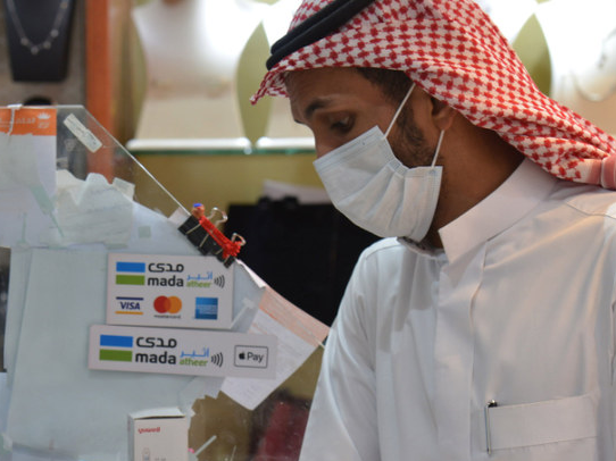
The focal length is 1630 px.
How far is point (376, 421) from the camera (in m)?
1.617
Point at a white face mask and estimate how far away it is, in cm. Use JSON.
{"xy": [382, 184], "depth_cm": 154.0}
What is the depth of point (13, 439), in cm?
170.4
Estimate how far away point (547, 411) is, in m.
1.477
